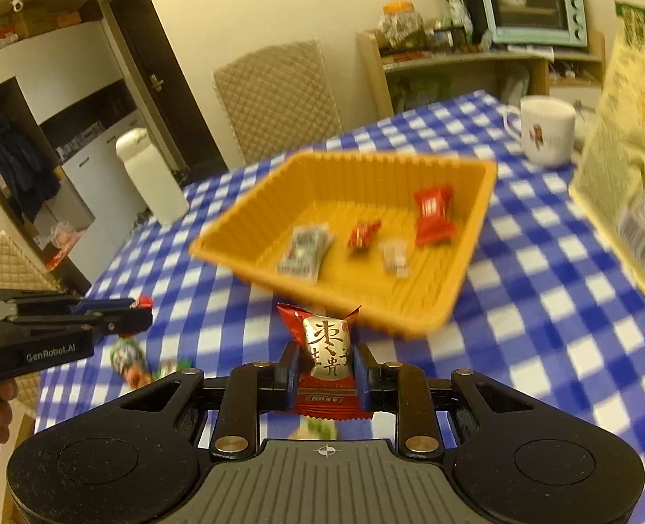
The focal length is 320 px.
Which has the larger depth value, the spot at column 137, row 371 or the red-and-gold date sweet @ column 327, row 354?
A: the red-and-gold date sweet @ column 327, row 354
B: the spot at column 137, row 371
B
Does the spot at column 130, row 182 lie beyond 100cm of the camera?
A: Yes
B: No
A
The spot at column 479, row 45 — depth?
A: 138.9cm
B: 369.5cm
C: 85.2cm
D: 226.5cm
C
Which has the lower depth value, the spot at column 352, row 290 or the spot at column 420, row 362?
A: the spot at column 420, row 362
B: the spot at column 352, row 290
A
